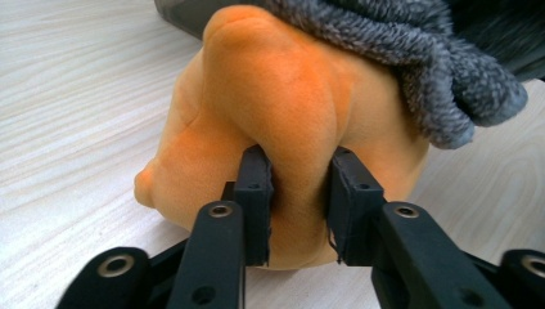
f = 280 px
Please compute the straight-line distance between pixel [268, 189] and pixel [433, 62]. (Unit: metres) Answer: 0.079
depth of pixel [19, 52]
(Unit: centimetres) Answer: 21.9
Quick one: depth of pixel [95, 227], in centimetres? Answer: 15.0
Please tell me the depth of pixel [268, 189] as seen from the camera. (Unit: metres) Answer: 0.079
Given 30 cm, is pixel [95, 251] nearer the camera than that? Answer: Yes
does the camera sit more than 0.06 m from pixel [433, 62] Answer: Yes
